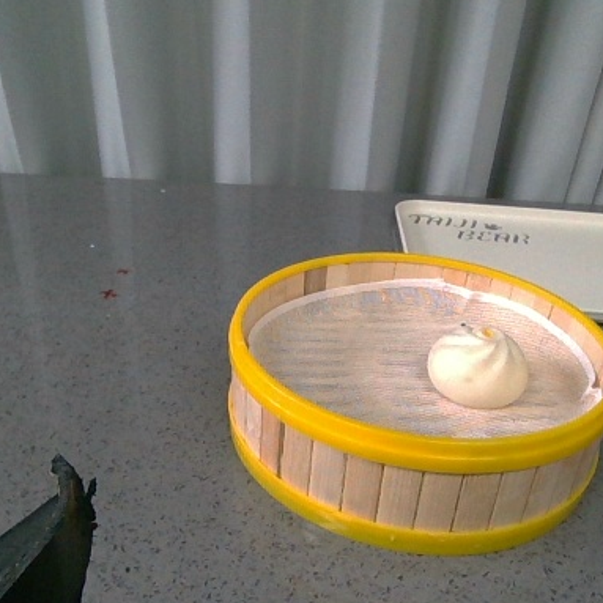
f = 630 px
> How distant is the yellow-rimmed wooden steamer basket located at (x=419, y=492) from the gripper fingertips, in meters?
0.19 meters.
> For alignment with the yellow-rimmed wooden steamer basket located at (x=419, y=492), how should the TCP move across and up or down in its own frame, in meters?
Right by 0.05 meters and down by 0.12 meters.
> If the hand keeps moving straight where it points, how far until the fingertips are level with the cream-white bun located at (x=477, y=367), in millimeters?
225 millimeters.
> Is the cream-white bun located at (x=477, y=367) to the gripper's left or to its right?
Right.
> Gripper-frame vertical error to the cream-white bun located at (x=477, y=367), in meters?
Down by 0.10 meters.
